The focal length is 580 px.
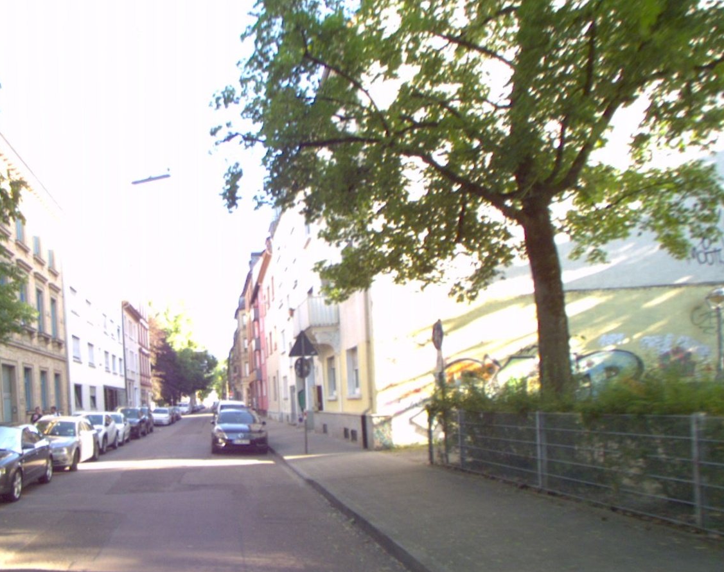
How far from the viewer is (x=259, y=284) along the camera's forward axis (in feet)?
158

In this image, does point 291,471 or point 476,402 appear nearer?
point 476,402

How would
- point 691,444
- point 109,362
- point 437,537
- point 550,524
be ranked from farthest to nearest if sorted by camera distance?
point 109,362 → point 550,524 → point 437,537 → point 691,444

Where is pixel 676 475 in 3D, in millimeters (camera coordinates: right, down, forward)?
(2939, 1910, 6590)

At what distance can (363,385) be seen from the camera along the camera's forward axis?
1760 cm

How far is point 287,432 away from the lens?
88.7 ft

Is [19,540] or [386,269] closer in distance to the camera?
[19,540]

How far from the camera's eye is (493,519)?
25.1 ft

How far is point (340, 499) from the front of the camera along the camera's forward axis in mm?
9351

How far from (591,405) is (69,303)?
27539 mm

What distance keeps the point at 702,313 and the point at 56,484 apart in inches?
667

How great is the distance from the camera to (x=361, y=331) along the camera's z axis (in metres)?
17.8

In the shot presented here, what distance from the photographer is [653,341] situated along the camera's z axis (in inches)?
711

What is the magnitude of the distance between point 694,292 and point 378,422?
8.70 metres

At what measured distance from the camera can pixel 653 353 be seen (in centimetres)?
1798

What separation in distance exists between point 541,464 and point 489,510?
3.04ft

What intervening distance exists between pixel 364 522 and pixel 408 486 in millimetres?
2801

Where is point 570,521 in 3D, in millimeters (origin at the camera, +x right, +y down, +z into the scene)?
(2346, 2750, 7370)

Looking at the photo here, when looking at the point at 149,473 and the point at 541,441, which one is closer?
the point at 541,441

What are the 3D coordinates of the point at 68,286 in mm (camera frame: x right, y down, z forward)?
(-15433, -417, 29078)

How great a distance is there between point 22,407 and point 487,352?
647 inches

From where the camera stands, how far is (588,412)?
27.8 feet

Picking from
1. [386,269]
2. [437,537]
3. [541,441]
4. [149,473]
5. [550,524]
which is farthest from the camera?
[149,473]
